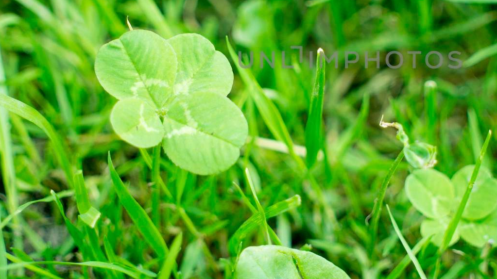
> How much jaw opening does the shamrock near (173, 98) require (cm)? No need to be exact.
Somewhere near 3cm.
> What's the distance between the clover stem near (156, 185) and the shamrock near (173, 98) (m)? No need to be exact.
Just about 0.02m.
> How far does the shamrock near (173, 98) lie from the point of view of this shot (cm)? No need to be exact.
Depth: 19cm.
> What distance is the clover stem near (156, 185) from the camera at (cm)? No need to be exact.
The clover stem near (156, 185) sits about 19cm away.
